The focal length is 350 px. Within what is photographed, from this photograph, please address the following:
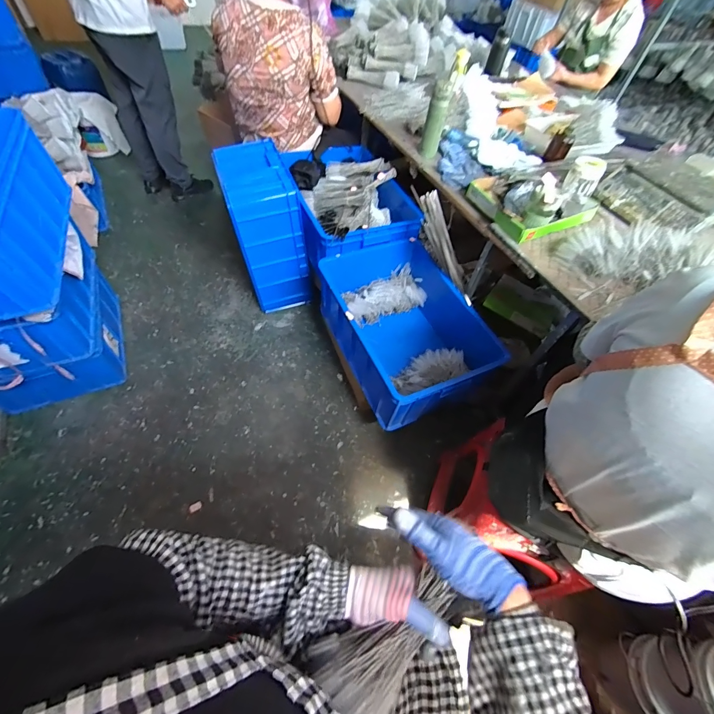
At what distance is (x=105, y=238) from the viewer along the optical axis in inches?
67.15

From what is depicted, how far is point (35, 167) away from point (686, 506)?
1.531 m

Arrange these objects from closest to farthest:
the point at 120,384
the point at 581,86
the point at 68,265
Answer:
the point at 68,265, the point at 120,384, the point at 581,86

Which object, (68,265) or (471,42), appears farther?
(471,42)

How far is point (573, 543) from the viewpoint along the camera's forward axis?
1.972 feet

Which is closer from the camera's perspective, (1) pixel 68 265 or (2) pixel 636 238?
(2) pixel 636 238

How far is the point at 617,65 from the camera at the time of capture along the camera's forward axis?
155.8 centimetres

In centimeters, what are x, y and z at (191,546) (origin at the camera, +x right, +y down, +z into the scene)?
(-18.1, 20.8, 38.1)

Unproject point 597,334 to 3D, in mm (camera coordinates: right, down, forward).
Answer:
(410, -38, 590)

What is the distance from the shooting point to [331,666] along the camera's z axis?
407 millimetres

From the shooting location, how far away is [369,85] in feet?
4.704

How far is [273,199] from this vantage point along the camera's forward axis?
117.3cm

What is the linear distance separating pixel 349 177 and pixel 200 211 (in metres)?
1.009

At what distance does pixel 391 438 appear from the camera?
132.2cm

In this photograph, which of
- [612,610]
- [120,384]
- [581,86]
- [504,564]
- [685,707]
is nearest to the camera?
[504,564]

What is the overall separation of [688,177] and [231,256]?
1758 mm

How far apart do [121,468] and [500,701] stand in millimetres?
1237

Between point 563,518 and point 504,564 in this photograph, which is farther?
point 563,518

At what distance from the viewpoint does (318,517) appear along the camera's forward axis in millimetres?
1136

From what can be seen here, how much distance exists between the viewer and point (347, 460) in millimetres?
1251

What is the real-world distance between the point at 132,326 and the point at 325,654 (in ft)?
4.758

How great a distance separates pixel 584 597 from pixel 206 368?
1.470 meters

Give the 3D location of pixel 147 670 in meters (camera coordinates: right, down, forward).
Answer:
(-0.113, 0.169, 0.187)
